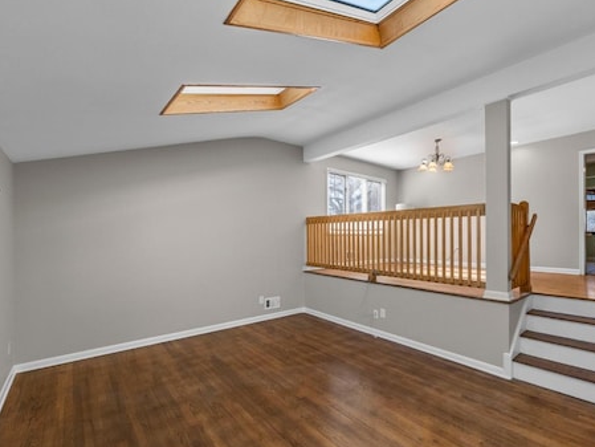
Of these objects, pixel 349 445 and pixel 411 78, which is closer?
pixel 349 445

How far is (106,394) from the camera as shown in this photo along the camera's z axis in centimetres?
314

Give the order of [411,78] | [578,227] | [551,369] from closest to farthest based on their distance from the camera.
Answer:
[551,369] < [411,78] < [578,227]

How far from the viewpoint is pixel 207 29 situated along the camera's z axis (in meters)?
2.07

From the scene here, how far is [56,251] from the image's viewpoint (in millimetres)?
4034

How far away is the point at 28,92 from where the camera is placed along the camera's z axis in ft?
7.80

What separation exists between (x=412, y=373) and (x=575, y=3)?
315 centimetres

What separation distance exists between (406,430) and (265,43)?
2.81 metres

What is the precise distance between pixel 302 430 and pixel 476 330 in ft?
6.38

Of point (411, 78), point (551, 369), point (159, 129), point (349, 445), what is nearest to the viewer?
point (349, 445)

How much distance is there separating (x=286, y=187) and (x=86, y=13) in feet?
13.5

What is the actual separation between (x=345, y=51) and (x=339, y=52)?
1.7 inches

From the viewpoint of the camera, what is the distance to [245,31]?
7.08ft

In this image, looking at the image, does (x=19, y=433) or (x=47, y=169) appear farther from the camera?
(x=47, y=169)

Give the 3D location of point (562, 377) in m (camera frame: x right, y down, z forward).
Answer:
(2.22, 1.28, 2.49)

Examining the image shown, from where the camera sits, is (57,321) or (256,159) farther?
(256,159)

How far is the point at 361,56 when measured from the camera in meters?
2.71

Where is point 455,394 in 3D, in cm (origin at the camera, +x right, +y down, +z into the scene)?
(133, 144, 261)

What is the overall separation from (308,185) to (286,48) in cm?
361

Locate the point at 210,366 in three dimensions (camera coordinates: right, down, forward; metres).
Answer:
(-0.88, 1.50, 3.59)

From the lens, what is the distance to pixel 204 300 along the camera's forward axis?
485 cm

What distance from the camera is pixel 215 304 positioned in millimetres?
4926

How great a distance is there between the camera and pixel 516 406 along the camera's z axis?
7.73 feet
